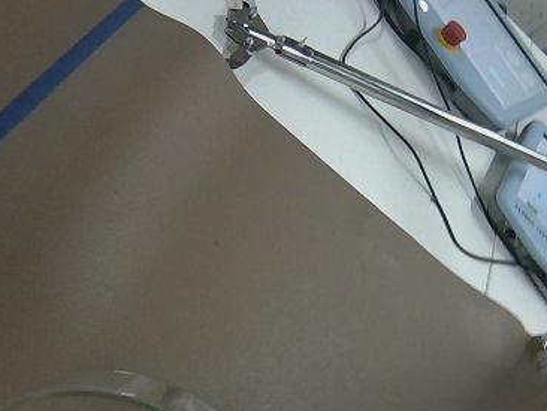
[request] What's the z-distance of the spot at pixel <251, 115> from the camera?
[reply] Roughly 451 mm
[request] What's the z-distance of the spot at pixel <96, 60> from the camera?
[reply] Roughly 399 mm
[request] What's the z-distance of the spot at pixel <227, 118> from the camera?
[reply] Roughly 437 mm
[request] What's the z-distance of the spot at pixel <320, 15> from the camera?
[reply] Roughly 752 mm
[request] What's the z-distance of the spot at pixel <256, 296> from the camera?
[reply] Roughly 382 mm
[request] What's the z-distance of the spot at pixel <365, 383> from the camera?
[reply] Roughly 397 mm
[request] Does the spot at pixel <272, 138> lie beyond 200 mm of the camera?
[reply] Yep
